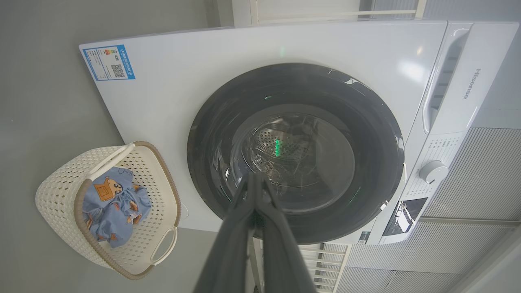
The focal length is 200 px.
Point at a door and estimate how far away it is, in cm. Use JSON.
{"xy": [212, 134], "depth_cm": 41.2}
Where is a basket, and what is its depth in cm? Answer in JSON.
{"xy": [56, 191], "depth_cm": 31.9}
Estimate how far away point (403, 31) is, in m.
0.304
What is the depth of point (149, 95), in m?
0.417
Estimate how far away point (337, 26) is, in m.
0.313
